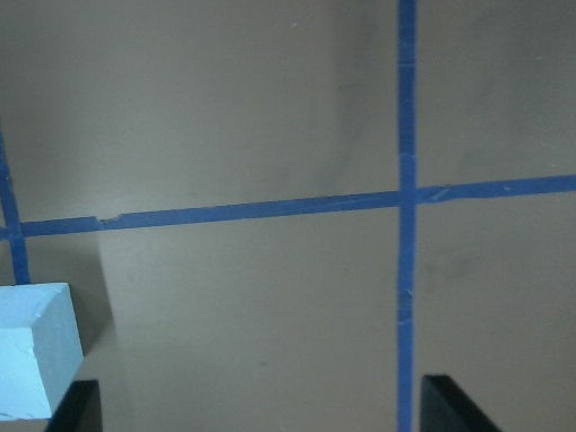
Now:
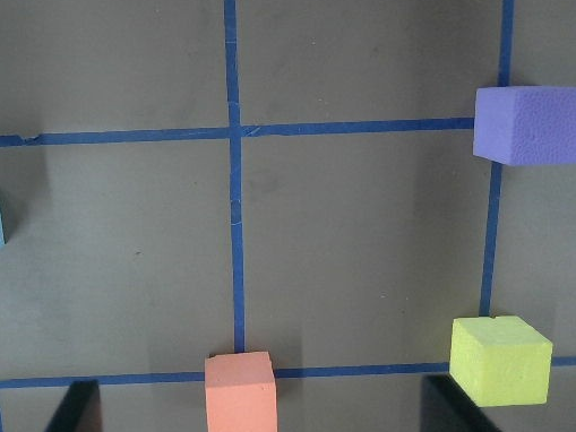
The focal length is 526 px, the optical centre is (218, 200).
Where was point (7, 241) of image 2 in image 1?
[87, 353]
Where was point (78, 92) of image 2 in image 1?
[175, 153]
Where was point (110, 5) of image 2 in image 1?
[218, 22]
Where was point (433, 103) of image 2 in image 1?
out of view
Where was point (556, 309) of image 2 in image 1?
out of view
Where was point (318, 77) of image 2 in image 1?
[542, 110]
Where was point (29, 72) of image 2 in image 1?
[104, 130]
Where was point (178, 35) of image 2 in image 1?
[322, 61]
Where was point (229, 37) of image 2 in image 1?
[402, 59]
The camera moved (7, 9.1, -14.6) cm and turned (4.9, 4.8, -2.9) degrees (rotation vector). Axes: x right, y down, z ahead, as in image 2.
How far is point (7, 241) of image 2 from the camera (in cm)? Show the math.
Match in image 1: (87, 353)
Lens distortion: small
With the camera's turn undone = (87, 353) rotated by (-4.9, -4.8, 2.9) degrees = (25, 399)
Disparity in y = 399 - 241 = 158 px
Pixels from centre = 399 - 200 = 199 px
Depth = (focal length * move down - pixels from centre * move ahead) / disparity = (526 * 9.1 - 199 * (-14.6)) / 158 = (4786.6 - (-2905.4)) / 158 = 7692 / 158 = 48.7 cm
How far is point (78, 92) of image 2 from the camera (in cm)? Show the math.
Match in image 1: (175, 153)
Lens distortion: small
With the camera's turn undone = (175, 153) rotated by (-4.9, -4.8, 2.9) degrees = (132, 195)
Disparity in y = 195 - 92 = 103 px
Pixels from centre = 195 - 200 = -5 px
Depth = (focal length * move down - pixels from centre * move ahead) / disparity = (526 * 9.1 - (-5) * (-14.6)) / 103 = (4786.6 - 73) / 103 = 4713.6 / 103 = 45.8 cm
